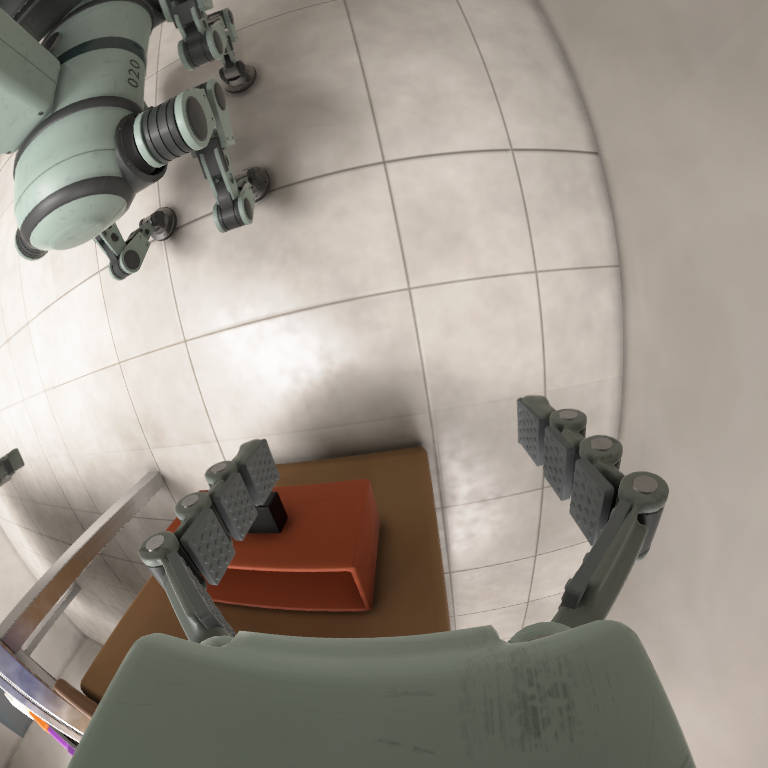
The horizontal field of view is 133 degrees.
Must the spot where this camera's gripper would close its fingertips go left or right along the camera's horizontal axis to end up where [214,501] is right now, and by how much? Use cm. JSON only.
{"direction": "left", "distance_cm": 6.5}

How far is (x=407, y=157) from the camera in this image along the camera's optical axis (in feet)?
2.03

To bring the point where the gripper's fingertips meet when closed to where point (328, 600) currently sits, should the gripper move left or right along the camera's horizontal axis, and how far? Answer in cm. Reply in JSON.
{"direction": "left", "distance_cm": 8.2}

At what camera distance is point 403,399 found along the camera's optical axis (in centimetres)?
79.2

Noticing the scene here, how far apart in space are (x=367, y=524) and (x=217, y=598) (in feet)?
0.93

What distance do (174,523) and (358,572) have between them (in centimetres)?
35.6

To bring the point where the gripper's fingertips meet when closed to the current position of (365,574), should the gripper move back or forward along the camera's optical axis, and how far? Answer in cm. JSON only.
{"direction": "forward", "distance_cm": 23.9}

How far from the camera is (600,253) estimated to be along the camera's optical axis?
2.138 feet

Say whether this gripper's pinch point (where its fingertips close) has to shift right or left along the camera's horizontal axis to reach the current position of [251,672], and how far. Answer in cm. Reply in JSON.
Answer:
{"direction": "left", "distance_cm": 2.2}

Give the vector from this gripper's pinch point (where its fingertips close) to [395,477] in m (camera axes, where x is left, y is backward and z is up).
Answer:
(-0.022, -0.552, -0.177)

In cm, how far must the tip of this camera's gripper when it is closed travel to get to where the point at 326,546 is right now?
31.7

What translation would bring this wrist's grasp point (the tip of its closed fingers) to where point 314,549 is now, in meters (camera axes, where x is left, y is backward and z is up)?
(0.094, -0.241, -0.189)

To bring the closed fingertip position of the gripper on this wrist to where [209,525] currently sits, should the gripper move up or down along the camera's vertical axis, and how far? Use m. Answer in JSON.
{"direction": "down", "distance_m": 0.021}

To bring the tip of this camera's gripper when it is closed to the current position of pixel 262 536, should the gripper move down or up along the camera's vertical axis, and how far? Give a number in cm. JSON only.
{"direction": "down", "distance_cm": 19.5}

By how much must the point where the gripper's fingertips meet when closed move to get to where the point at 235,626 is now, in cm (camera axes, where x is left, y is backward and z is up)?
(22.1, -21.3, -33.0)

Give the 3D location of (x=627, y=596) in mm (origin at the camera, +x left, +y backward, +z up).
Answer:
(-756, -679, -659)

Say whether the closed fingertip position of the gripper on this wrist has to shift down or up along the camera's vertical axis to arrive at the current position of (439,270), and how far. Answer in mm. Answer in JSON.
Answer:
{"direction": "up", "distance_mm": 277}

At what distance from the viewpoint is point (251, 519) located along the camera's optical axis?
0.12 m

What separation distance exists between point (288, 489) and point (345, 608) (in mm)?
232

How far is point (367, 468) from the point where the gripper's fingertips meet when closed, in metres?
0.64
